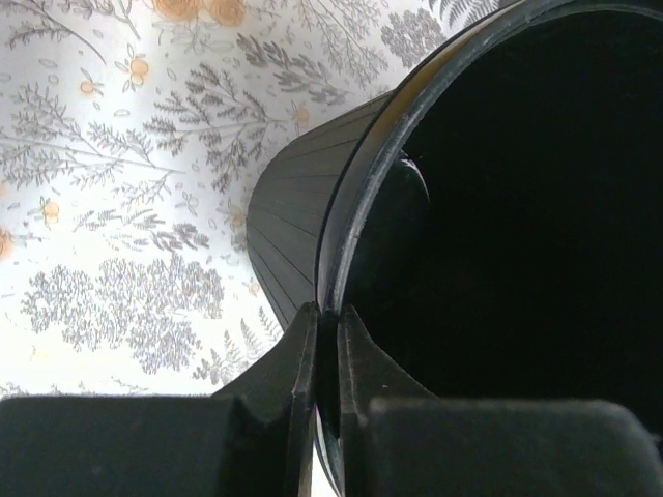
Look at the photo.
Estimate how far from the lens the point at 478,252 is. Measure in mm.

290 millimeters

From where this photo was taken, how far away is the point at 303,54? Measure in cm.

40.2 centimeters

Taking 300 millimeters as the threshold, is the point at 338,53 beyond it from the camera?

yes

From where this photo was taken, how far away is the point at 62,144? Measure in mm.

343 millimeters

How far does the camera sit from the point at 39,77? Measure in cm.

33.1 centimeters

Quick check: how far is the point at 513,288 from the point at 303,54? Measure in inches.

10.8 inches

